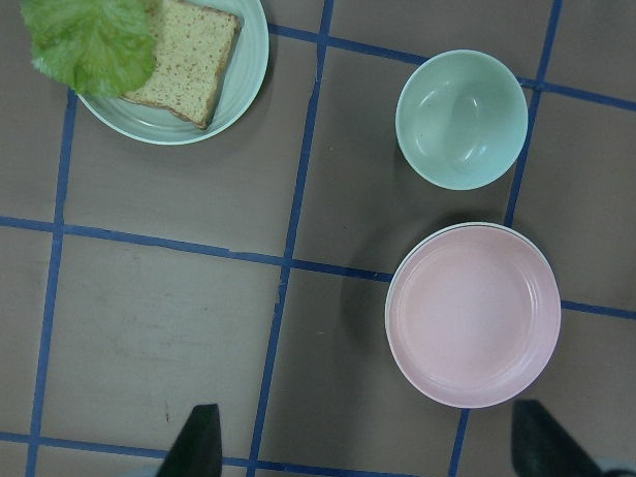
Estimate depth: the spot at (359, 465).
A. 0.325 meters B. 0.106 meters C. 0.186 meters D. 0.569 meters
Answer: D.
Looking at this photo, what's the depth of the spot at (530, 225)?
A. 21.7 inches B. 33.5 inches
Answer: A.
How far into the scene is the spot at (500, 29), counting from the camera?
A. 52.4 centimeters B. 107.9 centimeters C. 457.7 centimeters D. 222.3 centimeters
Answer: A.
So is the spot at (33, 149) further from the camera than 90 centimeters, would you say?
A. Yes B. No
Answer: B.
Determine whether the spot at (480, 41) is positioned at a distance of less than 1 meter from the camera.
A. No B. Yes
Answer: B.
